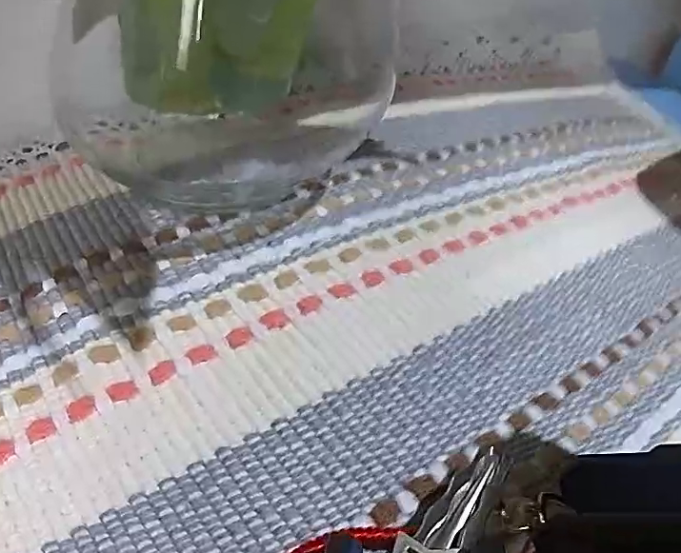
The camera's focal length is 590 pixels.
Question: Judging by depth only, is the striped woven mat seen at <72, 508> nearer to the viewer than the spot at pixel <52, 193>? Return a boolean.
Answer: True

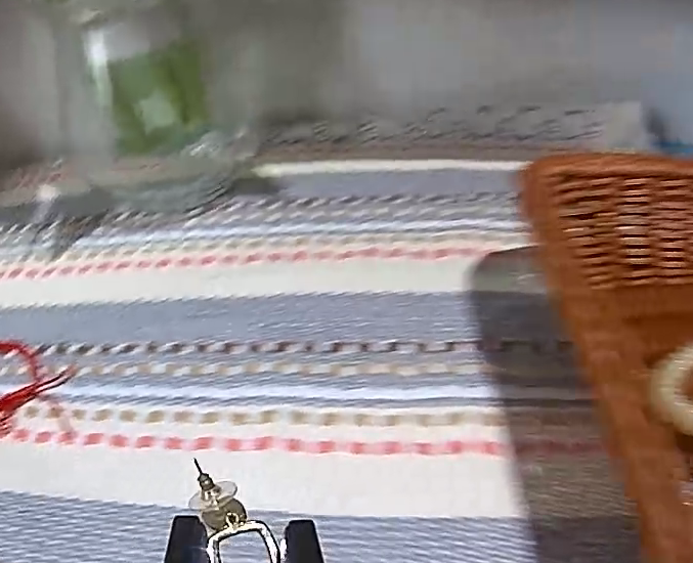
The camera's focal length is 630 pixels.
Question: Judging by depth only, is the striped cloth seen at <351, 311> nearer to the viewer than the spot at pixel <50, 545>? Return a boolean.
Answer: False

